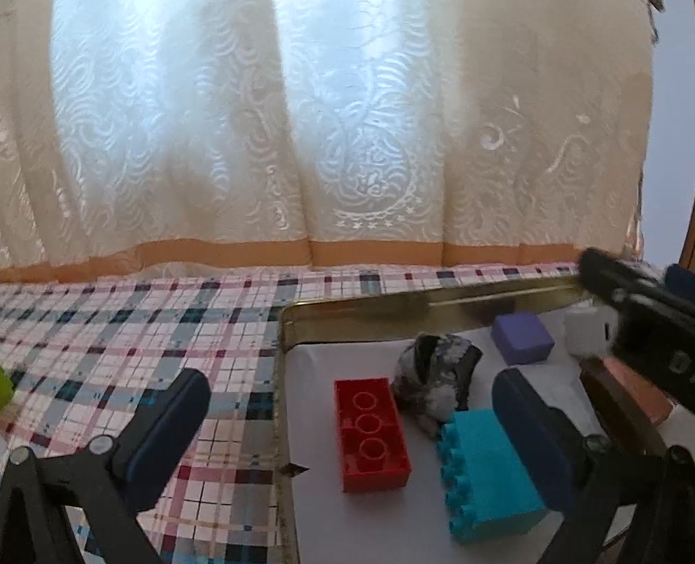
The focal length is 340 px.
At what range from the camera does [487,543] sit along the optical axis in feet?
0.380

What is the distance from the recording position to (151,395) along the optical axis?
0.208m

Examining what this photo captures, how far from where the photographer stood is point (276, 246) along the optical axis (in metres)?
0.363

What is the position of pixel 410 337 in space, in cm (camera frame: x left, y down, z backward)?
(-4.8, 4.2, -25.4)

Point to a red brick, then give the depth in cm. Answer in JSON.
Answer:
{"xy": [371, 441], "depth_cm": 15.2}

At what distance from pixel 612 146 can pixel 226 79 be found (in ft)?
1.457

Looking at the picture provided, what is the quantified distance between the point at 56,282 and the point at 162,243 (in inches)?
7.35

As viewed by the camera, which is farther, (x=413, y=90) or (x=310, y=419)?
(x=413, y=90)

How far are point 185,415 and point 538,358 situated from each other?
0.781 feet

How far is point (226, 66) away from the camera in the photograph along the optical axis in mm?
250

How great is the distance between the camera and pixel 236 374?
0.235 metres

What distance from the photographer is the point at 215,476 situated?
6.25 inches

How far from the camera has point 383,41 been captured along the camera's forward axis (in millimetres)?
251

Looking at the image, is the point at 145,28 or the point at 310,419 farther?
the point at 145,28

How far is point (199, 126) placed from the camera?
0.290 metres

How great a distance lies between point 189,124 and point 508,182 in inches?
13.63

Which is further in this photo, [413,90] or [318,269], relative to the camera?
[318,269]

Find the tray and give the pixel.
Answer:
[280,394]

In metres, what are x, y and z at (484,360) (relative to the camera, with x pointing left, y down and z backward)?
(-0.101, 0.058, -0.233)

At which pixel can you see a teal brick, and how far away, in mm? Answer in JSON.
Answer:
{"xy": [490, 477], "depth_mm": 121}
